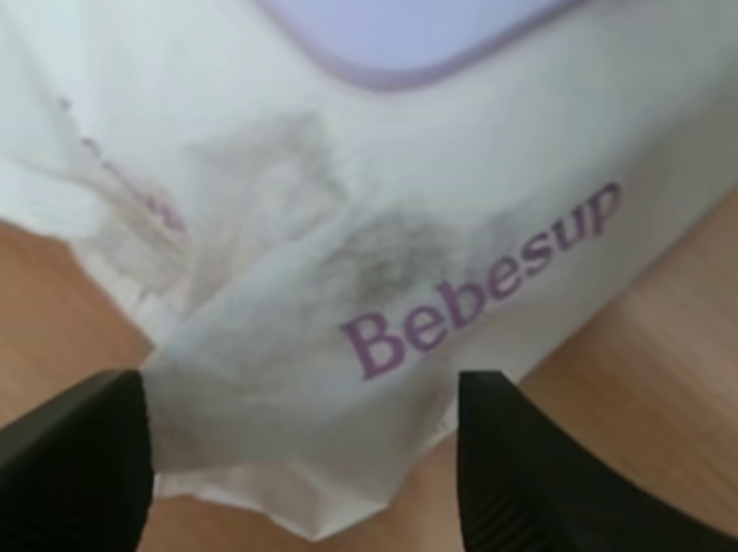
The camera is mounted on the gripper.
The crimped seal near (x=292, y=423) lies at a distance from point (x=7, y=522) of about 1.9 inches.
Comparing how far point (x=304, y=53) and point (x=7, y=522) are from the camera, the farther is point (x=304, y=53).
Of point (x=623, y=536) and point (x=344, y=233), the more distant from the viewpoint is point (x=344, y=233).
From the viewpoint of this photo, point (x=209, y=387) is 4.7 inches away.
The vector from point (x=304, y=53) to point (x=280, y=411) has a length of 2.2 inches.
Point (x=209, y=387) and point (x=623, y=536) are 2.7 inches apart.
The camera sees the crimped seal near (x=292, y=423) at a depth of 4.9 inches.
Straight-line distance, point (x=168, y=383) to point (x=344, y=233): 1.4 inches.
